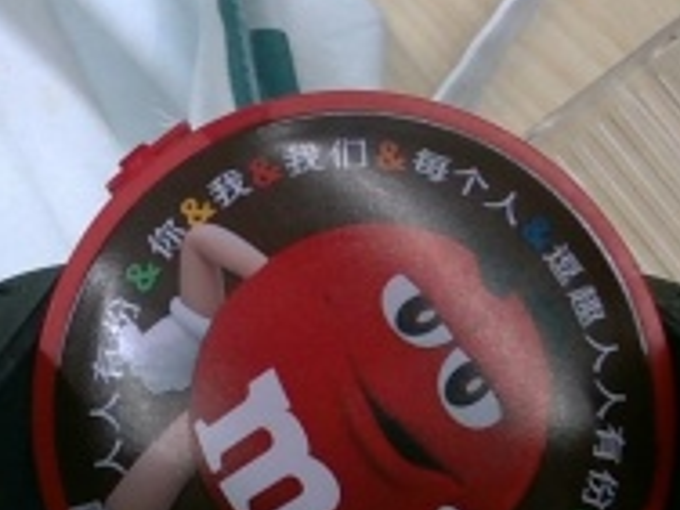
Input: How much is the distance from point (500, 302) to point (620, 9)? In metres, please. Just the number.
Output: 0.274
Input: Please report the distance between the lens and point (620, 9). In metres, please. Just the number.
Output: 0.309
Input: I'm wondering how far point (106, 359) is from point (555, 12). In metres, please. Just the number.
Output: 0.279
Input: What is the true 3D distance from point (388, 291) to point (316, 157)? In metres, please. Just the number.
Output: 0.013
Input: Let me know whether point (269, 66) is farther from the camera than 0.1 m. (Y/N)
Output: Y
Input: What's the range from the camera to point (555, 12)? In metres, please. Just the number.
Output: 0.306
